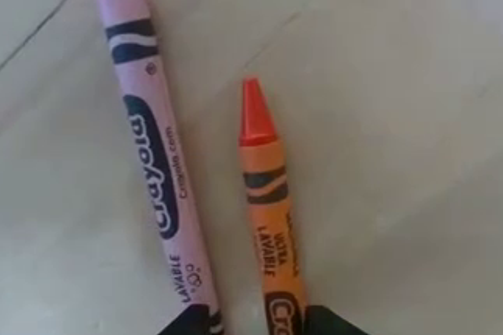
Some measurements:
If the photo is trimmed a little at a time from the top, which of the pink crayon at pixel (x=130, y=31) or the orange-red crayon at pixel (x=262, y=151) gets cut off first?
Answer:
the pink crayon
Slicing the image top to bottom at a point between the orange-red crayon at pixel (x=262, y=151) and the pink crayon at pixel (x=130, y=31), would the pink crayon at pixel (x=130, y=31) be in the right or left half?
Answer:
left
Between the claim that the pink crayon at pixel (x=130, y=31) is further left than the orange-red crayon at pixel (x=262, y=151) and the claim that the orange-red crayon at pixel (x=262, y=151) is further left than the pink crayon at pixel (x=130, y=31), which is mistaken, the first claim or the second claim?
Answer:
the second claim
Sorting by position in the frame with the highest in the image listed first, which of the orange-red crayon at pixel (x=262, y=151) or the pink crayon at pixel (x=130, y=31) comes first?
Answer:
the pink crayon
